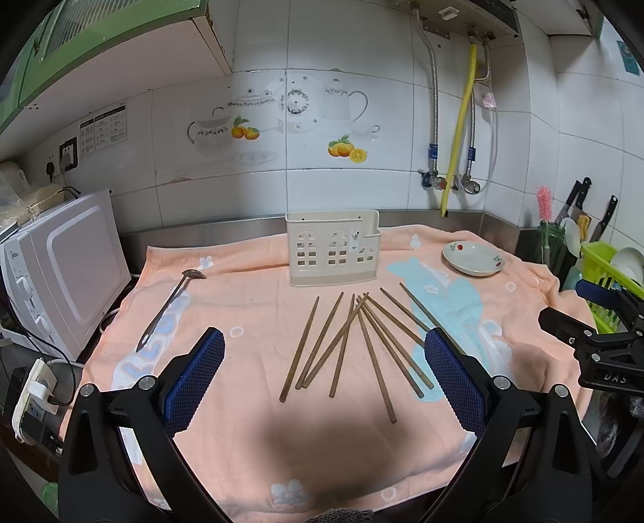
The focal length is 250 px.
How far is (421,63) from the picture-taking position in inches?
18.69

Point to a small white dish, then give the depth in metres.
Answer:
(472, 257), 0.618 metres

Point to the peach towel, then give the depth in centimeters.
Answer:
(249,402), 26.4 centimeters

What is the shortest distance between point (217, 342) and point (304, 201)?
20.63 inches

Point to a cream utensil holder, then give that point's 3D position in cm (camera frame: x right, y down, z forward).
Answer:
(332, 249), at (1.5, -2.1, 48.6)

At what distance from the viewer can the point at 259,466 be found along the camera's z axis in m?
0.188

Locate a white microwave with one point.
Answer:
(60, 273)

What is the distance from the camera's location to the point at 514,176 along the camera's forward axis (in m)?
0.559

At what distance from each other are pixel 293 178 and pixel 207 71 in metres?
0.329

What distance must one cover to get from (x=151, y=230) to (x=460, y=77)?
95.7 centimetres

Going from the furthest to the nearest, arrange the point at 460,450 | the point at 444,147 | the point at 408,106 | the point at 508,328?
the point at 444,147 > the point at 408,106 > the point at 508,328 > the point at 460,450

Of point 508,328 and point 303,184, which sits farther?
point 303,184

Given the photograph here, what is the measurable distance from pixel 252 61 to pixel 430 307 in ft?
2.147

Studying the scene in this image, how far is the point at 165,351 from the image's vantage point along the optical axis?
319mm

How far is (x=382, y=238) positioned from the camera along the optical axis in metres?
0.637

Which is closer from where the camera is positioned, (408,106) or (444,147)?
(408,106)

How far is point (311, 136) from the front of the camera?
524mm

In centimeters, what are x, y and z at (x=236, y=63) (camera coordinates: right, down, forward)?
(-20.0, -44.5, 40.3)

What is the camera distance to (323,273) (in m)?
0.508

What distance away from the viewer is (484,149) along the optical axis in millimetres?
618

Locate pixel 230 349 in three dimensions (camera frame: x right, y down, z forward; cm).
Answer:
(-14.5, 13.7, 34.4)

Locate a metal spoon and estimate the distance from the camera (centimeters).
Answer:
(151,328), 35.2 centimeters
